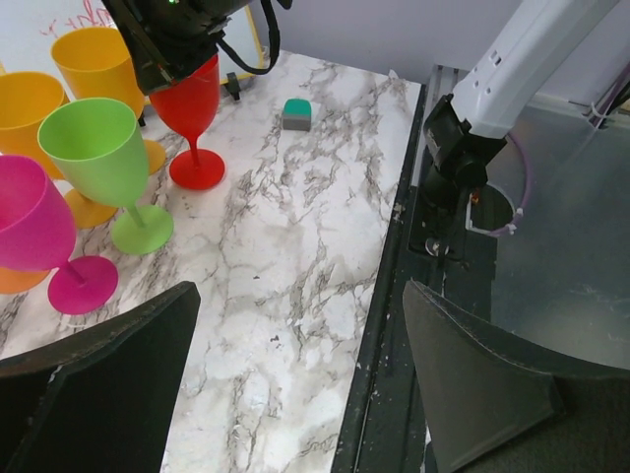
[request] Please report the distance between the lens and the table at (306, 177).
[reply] 55.5 cm.
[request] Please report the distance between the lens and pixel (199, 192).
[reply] 52.6 cm.
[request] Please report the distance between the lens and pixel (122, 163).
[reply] 35.2 cm.
